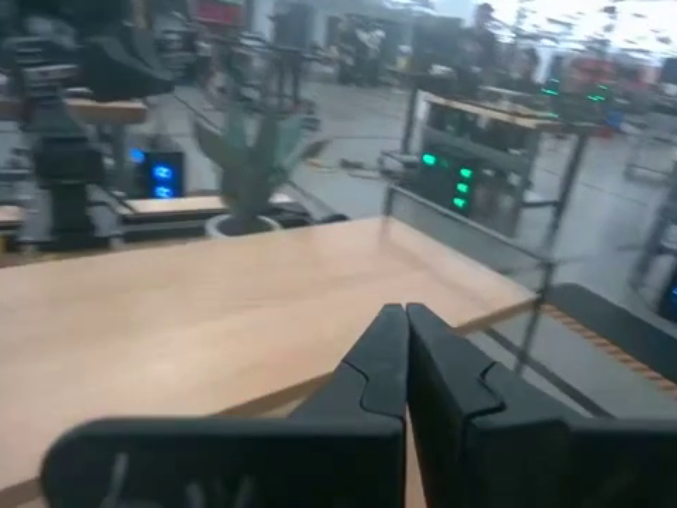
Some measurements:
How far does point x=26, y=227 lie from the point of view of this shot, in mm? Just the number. 643
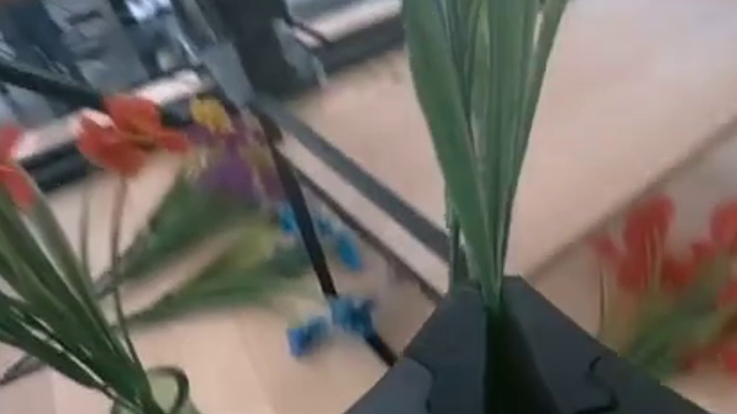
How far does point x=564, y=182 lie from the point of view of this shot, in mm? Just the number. 293
